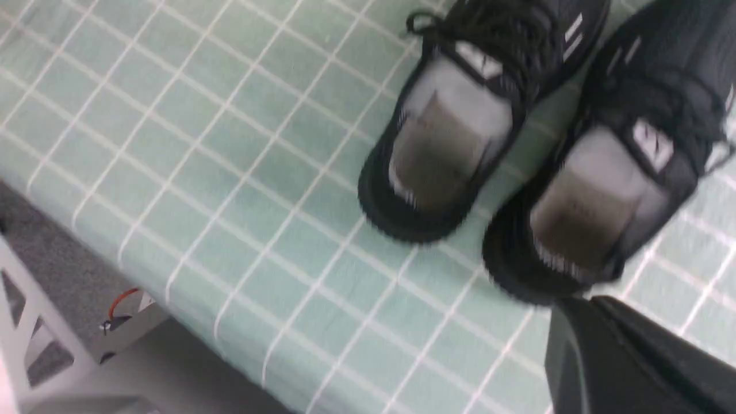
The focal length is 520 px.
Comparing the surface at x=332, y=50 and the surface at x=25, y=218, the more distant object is the surface at x=25, y=218.
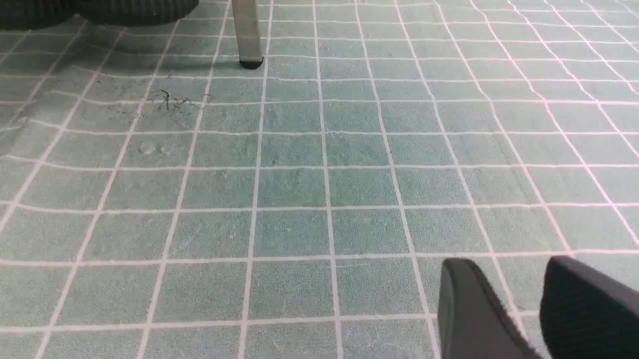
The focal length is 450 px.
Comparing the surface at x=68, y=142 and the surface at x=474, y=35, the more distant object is the surface at x=474, y=35.
